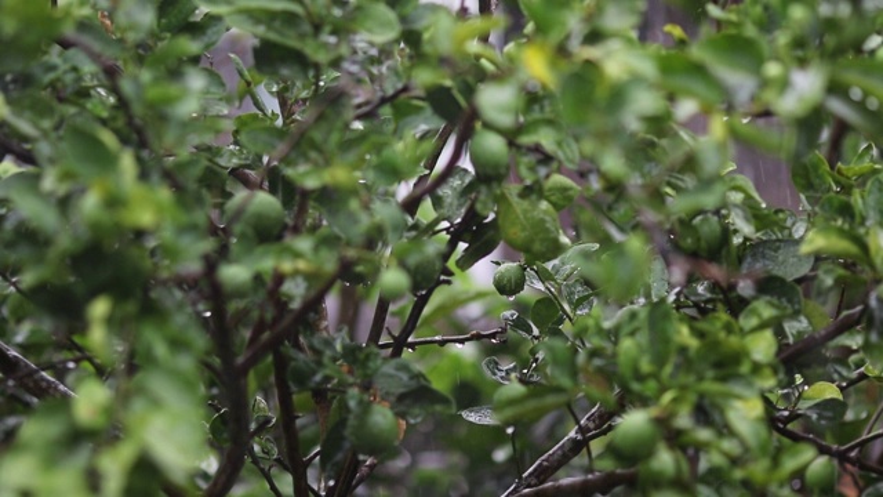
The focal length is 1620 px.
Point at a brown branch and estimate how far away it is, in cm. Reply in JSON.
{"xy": [451, 340], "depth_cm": 142.4}
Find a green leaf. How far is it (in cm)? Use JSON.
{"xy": [527, 402], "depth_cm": 105.9}
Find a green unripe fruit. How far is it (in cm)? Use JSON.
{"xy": [255, 214], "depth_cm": 104.9}
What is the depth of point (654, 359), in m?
1.028
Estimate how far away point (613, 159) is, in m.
0.961
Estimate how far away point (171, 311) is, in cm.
97.2
